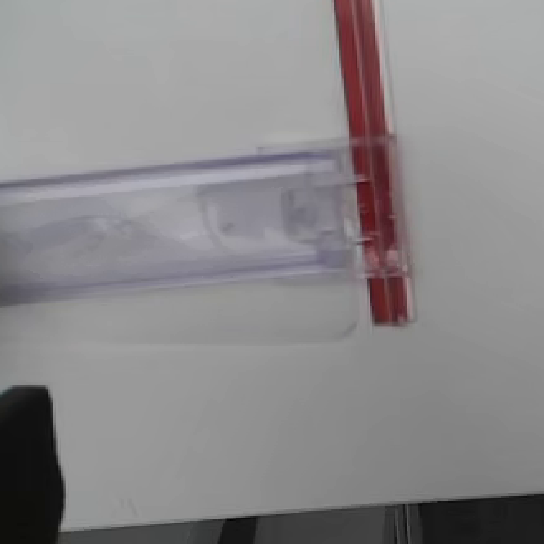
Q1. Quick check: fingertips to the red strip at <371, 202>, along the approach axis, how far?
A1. Approx. 10.7 centimetres.

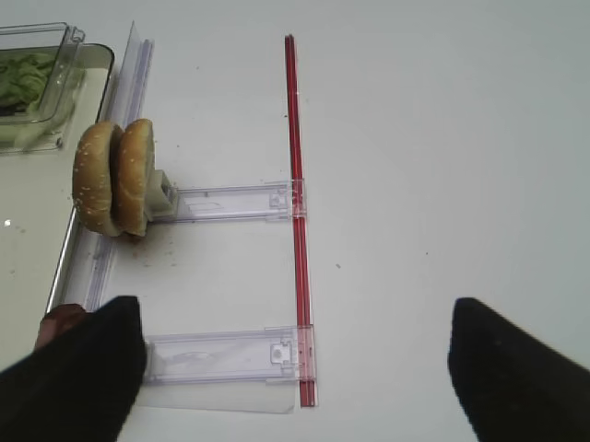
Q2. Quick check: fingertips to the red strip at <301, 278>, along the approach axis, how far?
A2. Approx. 21.6 centimetres.

